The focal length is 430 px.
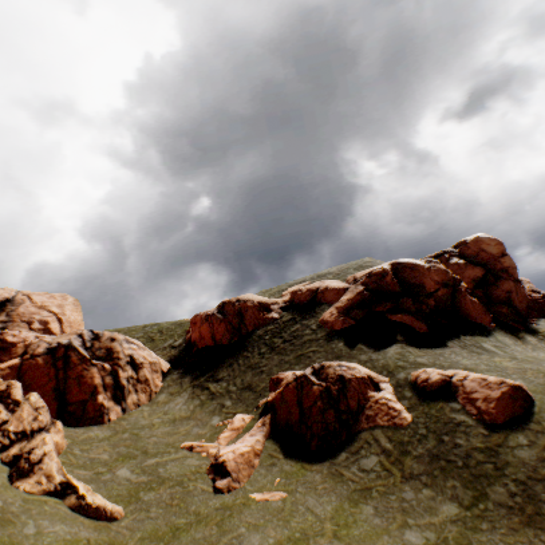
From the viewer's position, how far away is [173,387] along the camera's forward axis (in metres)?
30.5

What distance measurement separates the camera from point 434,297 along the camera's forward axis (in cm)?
3001

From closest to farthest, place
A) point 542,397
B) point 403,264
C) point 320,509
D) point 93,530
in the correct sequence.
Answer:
1. point 93,530
2. point 320,509
3. point 542,397
4. point 403,264

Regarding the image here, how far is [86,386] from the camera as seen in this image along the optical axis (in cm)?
2660

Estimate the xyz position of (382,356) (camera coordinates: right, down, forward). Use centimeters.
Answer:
(624, 480, 2555)

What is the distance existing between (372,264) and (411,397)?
1647 centimetres

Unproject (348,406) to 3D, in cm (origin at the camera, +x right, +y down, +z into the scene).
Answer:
(372, 660, 2213)

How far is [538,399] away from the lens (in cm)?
2050

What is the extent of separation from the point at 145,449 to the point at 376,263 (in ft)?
76.8

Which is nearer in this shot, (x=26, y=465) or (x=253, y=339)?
(x=26, y=465)

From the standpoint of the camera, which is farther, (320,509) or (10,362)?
(10,362)

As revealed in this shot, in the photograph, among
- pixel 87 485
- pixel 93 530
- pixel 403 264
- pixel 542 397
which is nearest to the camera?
pixel 93 530

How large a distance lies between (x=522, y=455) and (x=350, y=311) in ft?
45.3

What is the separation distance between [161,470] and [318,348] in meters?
12.2

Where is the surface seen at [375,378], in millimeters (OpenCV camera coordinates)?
(5393, 5559, 23621)

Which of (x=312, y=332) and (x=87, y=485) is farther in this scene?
(x=312, y=332)

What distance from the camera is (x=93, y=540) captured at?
1514cm

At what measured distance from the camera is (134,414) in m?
27.3

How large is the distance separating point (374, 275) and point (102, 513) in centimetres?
2199

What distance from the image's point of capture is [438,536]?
611 inches

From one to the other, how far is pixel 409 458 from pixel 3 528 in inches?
604

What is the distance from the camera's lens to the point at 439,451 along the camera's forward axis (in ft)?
61.8

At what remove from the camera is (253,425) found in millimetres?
23904
